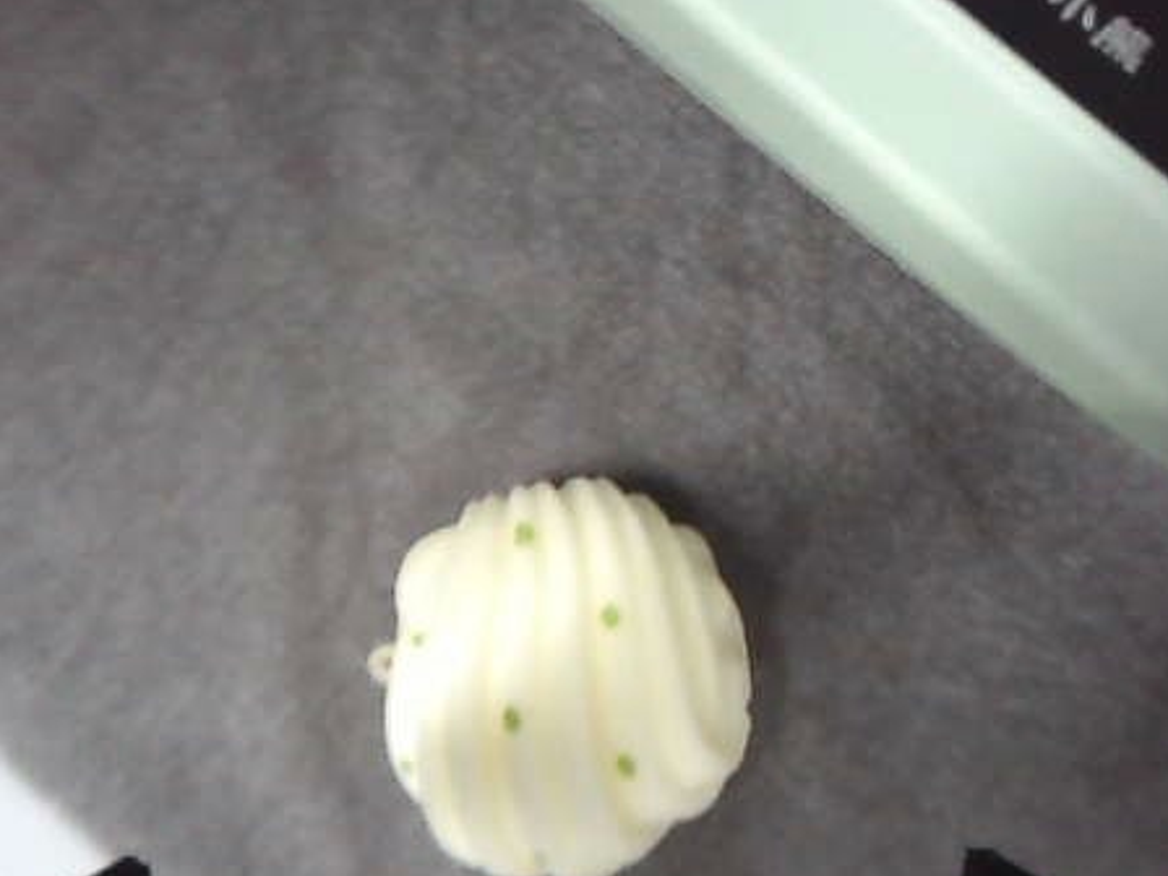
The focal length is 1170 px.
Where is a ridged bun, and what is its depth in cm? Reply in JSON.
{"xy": [567, 679], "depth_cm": 15.7}
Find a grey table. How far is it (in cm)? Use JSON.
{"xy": [95, 384], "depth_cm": 19.5}
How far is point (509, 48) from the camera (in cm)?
18.3
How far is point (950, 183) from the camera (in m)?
0.124
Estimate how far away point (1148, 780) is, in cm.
17.2
